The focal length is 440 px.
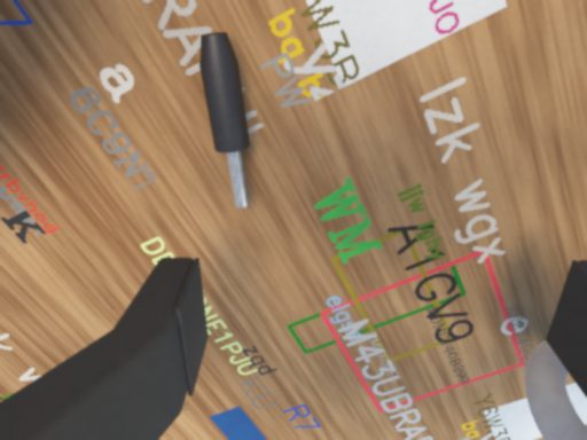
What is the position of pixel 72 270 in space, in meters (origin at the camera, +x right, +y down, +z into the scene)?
(-0.072, 0.017, 0.144)

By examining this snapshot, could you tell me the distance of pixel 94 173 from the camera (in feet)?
0.42

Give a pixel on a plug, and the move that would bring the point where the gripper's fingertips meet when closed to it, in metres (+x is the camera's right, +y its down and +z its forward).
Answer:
(226, 107), offset (-0.037, -0.047, 0.004)

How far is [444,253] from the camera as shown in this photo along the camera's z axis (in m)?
0.14

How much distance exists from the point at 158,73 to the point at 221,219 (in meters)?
0.04

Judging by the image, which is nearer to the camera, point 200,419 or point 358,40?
point 358,40

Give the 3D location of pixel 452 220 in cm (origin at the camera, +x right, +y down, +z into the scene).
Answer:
(4.9, 0.0, 13.6)

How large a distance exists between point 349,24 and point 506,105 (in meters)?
0.05

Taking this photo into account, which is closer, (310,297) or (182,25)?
(182,25)

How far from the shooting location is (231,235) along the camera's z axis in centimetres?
13.8

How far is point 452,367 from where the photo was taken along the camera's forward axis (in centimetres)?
16.6

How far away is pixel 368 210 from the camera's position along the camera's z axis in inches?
5.29

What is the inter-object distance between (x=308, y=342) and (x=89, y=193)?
0.290 feet

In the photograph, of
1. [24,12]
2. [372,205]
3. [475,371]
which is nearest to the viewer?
[24,12]

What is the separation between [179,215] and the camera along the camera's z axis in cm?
13.5

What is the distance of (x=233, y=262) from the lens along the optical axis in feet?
0.47

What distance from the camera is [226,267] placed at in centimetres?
14.4

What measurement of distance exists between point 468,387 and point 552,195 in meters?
0.08
